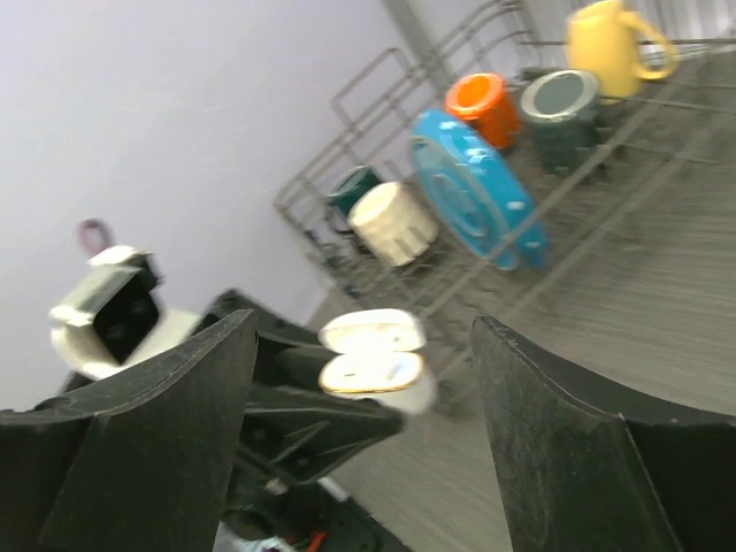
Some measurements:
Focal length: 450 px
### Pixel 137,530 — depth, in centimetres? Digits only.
7.9

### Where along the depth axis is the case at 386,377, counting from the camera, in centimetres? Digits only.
20.6

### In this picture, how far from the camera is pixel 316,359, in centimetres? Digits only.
24.1

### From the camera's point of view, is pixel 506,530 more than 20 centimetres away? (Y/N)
Y

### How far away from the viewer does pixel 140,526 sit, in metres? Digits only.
0.080

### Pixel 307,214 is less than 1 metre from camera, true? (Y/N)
Y

